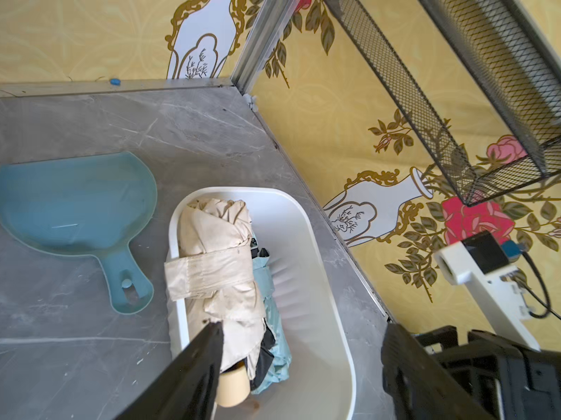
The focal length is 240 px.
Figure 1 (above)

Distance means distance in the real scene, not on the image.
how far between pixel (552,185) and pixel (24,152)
27.2 inches
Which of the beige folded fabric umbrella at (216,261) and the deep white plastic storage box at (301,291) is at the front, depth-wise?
the beige folded fabric umbrella
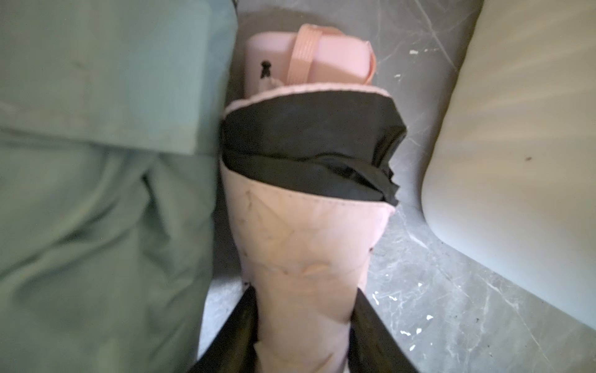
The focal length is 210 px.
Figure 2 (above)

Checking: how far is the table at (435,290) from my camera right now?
6.1 inches
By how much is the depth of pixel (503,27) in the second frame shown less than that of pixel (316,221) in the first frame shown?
15.5 inches
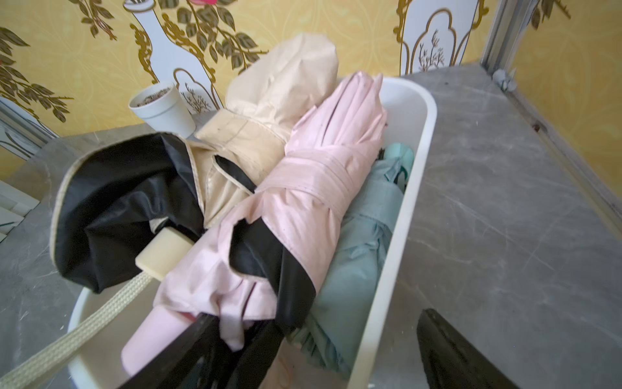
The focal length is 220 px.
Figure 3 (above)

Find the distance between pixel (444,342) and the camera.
3.0 inches
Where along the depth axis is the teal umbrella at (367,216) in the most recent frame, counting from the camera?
5.6 inches
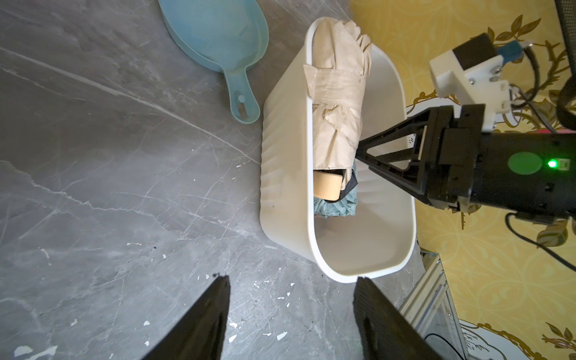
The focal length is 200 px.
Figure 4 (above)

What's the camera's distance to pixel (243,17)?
11.7 inches
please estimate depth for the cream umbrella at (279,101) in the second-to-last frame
5.9 inches
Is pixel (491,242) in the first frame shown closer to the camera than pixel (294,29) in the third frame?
yes
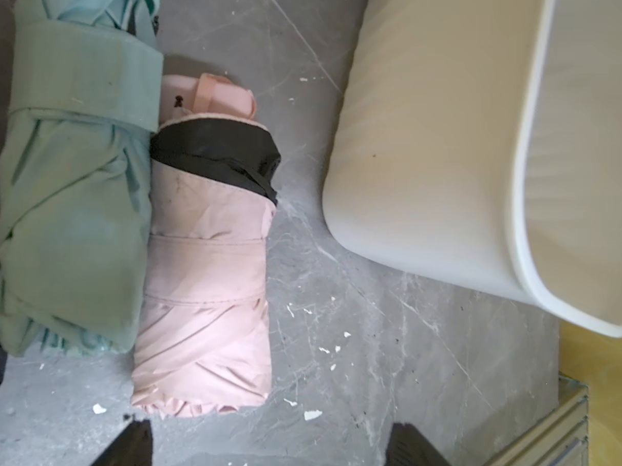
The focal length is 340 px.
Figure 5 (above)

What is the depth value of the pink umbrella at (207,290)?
6.0 inches
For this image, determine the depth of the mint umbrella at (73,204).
4.3 inches
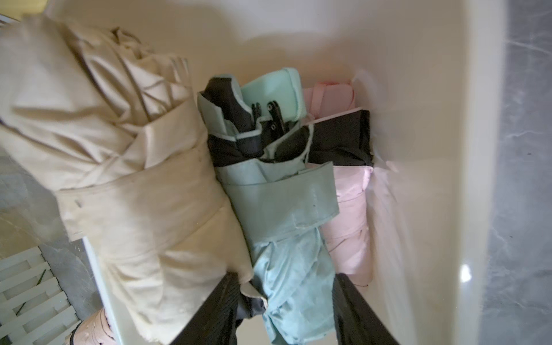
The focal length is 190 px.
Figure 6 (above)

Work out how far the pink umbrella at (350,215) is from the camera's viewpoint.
5.9 inches
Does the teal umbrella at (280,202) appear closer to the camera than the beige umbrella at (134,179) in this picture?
no
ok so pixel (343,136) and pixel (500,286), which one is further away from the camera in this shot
pixel (500,286)
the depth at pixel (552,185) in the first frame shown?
12.1 inches
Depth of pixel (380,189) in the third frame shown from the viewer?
6.0 inches
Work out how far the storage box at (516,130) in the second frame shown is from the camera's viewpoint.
3.6 inches
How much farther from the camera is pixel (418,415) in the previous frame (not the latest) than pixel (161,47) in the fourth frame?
3.3 inches
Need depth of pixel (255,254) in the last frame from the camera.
4.2 inches
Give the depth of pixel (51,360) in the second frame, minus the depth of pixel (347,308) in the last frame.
-1.6 inches
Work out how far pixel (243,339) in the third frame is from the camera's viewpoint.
3.4 inches
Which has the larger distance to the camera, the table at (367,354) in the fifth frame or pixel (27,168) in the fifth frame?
the table at (367,354) in the fifth frame
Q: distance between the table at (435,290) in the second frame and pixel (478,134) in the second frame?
4.3 inches
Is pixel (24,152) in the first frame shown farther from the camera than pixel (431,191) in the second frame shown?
yes
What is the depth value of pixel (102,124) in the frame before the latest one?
4.7 inches
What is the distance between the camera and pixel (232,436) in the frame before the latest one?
8.4 inches
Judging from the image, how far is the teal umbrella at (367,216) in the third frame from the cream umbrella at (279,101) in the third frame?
3.7 inches
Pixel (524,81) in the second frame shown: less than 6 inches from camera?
yes
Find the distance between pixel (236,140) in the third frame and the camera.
5.8 inches
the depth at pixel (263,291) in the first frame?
10.0 inches
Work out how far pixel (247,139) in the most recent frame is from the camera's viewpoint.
3.6 inches
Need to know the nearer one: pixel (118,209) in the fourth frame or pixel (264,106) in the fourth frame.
pixel (118,209) in the fourth frame
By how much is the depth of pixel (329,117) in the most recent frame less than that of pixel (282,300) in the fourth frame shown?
5.9 inches
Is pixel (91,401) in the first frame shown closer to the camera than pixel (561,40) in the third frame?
yes
